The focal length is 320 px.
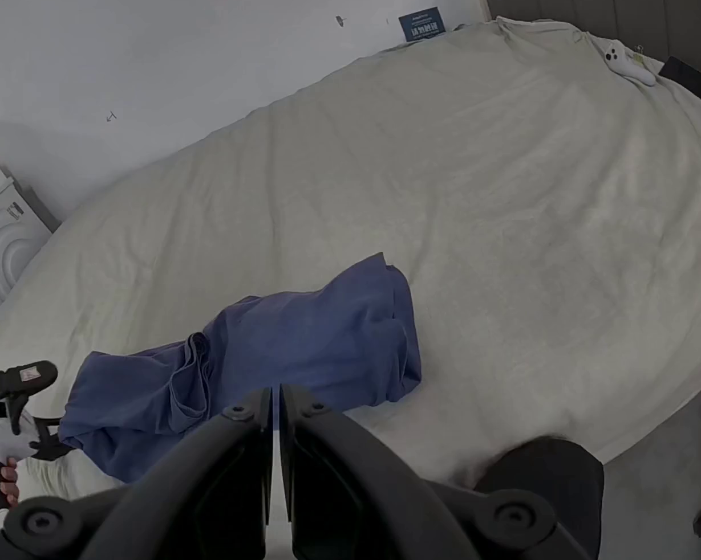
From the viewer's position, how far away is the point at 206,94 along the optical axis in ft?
3.27

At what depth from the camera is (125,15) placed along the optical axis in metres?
0.69

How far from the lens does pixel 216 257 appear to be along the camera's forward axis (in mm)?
434

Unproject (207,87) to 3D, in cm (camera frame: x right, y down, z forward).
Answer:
(-50.7, -72.1, 97.9)

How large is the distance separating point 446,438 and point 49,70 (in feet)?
5.32

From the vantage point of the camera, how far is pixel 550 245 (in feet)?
0.95

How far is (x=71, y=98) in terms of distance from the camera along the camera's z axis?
816 millimetres

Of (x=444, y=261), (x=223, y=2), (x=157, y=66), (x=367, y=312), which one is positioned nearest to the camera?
(x=367, y=312)

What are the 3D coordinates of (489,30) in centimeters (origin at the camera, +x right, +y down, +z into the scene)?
(50.0, -76.9, 79.4)

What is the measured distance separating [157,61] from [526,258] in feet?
4.23

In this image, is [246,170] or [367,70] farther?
[367,70]

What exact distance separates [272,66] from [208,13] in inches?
12.46

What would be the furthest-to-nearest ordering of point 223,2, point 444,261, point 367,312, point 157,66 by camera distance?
1. point 157,66
2. point 223,2
3. point 444,261
4. point 367,312

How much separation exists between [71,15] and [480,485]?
1610 mm

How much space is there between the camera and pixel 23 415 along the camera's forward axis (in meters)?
0.19

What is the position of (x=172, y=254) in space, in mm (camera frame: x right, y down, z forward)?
(-291, -39, 477)

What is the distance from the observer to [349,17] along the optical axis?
0.93 metres

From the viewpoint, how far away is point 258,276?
1.256 feet

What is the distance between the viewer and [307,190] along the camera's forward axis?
1.567ft

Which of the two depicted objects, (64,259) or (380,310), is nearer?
(380,310)

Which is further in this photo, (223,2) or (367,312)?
(223,2)

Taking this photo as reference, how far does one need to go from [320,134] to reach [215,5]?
0.78 metres

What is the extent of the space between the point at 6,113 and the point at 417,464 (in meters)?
1.83
